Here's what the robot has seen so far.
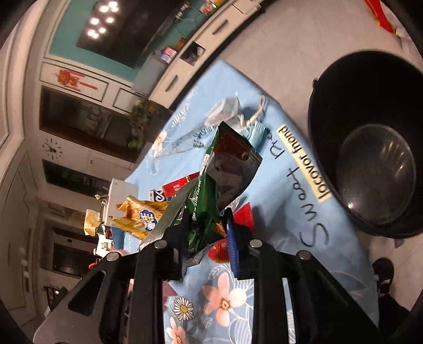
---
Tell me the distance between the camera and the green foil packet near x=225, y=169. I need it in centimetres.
13.1cm
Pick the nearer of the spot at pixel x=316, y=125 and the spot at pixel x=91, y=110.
The spot at pixel x=316, y=125
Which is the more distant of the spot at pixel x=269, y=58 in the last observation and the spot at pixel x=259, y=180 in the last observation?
The spot at pixel x=269, y=58 in the last observation
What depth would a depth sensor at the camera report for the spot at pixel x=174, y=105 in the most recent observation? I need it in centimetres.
186.3cm
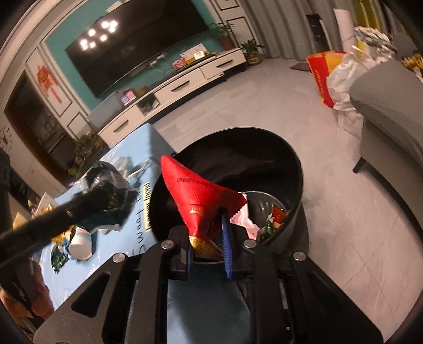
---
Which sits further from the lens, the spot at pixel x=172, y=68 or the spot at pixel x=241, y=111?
The spot at pixel x=172, y=68
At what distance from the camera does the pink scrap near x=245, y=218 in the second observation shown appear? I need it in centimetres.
28.8cm
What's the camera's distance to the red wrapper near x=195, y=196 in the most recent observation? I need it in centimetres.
10.1cm
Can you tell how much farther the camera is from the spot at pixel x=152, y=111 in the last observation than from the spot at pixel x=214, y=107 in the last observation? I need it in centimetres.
31.7cm
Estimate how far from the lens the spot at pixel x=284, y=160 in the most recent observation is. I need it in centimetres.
22.3cm
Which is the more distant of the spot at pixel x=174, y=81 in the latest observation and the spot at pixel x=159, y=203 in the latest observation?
The spot at pixel x=174, y=81 in the latest observation
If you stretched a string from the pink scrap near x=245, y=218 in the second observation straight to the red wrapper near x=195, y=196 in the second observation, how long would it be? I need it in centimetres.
21.4cm
